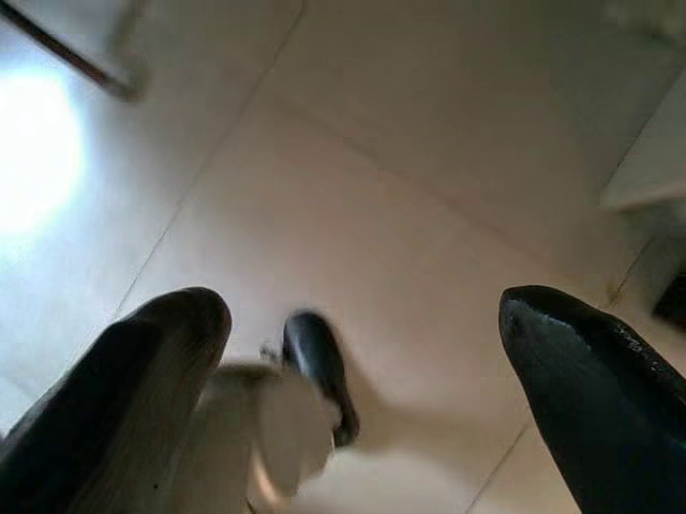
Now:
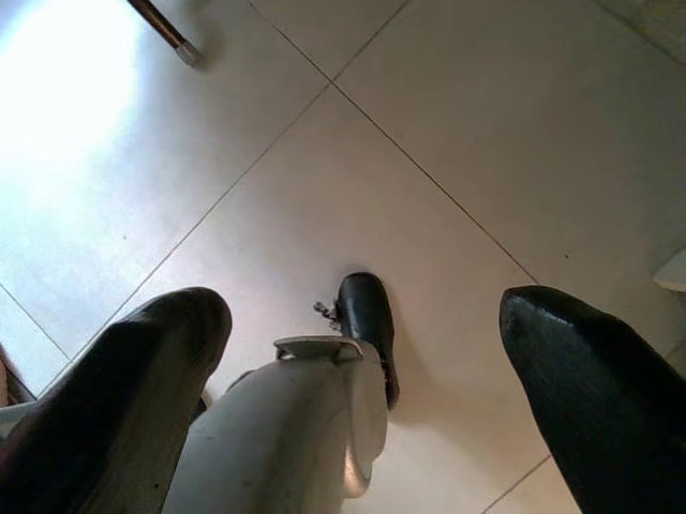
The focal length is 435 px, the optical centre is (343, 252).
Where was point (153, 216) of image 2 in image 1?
[112, 249]
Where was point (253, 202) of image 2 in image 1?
[204, 216]
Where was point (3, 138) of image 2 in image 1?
out of view
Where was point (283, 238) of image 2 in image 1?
[239, 243]
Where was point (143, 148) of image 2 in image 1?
[91, 185]
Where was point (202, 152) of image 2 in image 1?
[147, 178]
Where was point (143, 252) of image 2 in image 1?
[107, 285]
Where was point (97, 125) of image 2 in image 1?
[43, 173]
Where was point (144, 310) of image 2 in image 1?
on the gripper
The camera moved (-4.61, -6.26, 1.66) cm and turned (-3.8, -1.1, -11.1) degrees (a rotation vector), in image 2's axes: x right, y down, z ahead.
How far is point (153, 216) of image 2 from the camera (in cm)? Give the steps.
In image 1: (112, 249)
Lens distortion: small
Without the rotation = (112, 249) rotated by (3.8, 1.1, 11.1) degrees = (129, 177)
Disparity in y = 177 - 216 = -39 px
Pixels from centre = 177 - 252 = -75 px
Depth = (focal length * move down - pixels from centre * move ahead) / disparity = (435 * (-6.26) - (-75) * 1.66) / (-39) = (-2723.1 - (-124.5)) / (-39) = -2598.6 / (-39) = 66.6 cm
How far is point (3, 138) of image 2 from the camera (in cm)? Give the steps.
In image 1: out of view, so can't triangulate
Depth by eye ~ 69.5 cm
